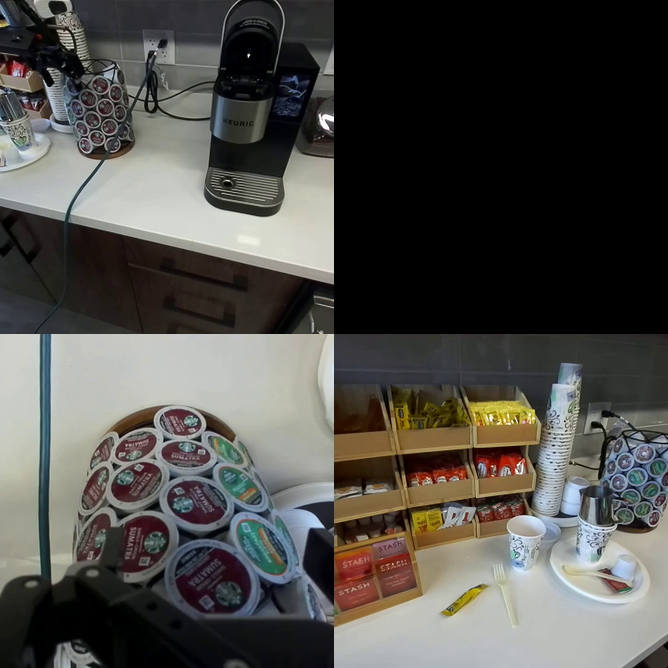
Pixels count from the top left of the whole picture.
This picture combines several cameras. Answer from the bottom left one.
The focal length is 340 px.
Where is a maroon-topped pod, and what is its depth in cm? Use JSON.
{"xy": [214, 577], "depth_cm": 18.5}
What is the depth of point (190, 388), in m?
0.36
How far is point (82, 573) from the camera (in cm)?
11.4
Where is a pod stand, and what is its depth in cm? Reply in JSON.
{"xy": [134, 418], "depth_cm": 36.2}
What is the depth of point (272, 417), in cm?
38.3
